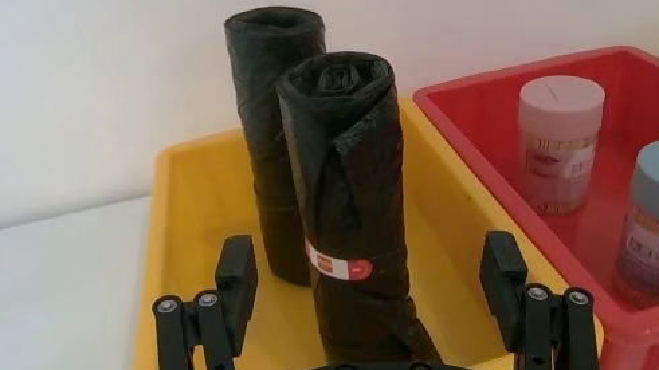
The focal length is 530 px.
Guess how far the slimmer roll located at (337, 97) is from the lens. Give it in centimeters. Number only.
17.0
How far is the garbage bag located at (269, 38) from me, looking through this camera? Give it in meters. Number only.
0.242
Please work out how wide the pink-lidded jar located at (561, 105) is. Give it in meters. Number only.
0.044
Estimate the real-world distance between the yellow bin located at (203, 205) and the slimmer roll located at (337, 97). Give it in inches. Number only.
9.9
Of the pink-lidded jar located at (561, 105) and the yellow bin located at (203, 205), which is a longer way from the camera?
yellow bin
